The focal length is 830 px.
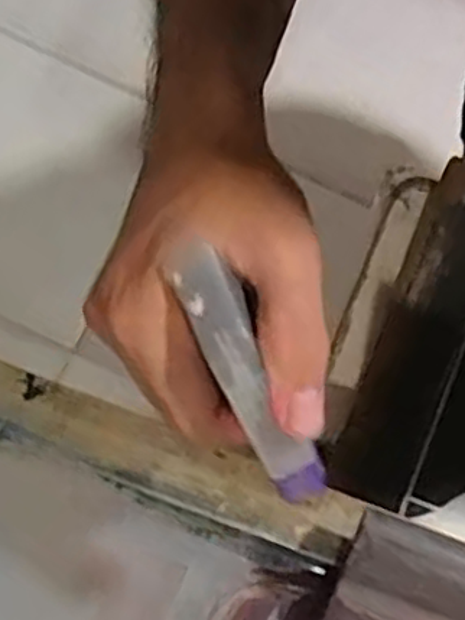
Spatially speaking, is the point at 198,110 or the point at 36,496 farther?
the point at 36,496

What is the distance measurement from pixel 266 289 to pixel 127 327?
49 millimetres

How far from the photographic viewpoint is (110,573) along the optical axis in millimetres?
467

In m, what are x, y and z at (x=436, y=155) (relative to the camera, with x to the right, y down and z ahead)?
(0.347, -0.260, 1.418)

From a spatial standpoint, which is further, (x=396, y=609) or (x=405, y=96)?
(x=405, y=96)

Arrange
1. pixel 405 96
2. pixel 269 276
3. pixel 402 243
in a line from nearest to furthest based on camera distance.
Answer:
1. pixel 269 276
2. pixel 402 243
3. pixel 405 96

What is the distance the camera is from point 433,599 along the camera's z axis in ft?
1.256

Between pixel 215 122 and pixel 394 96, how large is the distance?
1188 mm

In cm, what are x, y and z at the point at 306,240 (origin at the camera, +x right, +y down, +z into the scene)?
(2.5, -2.3, 28.0)

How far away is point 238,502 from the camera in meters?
0.438

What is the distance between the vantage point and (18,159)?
1.426 meters

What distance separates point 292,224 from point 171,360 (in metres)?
0.062

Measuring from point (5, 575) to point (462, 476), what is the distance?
0.267m

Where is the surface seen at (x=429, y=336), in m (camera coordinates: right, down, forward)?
(0.117, 0.015, 0.489)

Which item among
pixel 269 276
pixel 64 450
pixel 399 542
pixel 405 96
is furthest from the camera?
pixel 405 96

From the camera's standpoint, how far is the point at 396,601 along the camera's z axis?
391 mm

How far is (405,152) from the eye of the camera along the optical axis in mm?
1418

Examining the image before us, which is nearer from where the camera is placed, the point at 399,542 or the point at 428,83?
the point at 399,542

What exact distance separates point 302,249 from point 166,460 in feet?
0.663

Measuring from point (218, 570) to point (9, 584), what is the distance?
0.118 meters

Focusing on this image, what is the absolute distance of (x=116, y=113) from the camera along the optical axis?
1.496 metres

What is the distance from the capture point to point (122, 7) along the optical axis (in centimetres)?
146.7

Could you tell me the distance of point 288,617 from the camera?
0.449 metres
